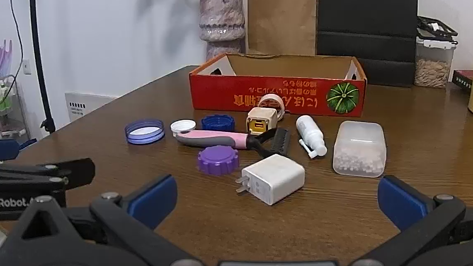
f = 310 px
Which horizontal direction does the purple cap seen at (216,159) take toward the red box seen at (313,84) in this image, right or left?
right
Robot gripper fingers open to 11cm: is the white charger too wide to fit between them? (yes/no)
no
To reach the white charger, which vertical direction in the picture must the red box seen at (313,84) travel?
down
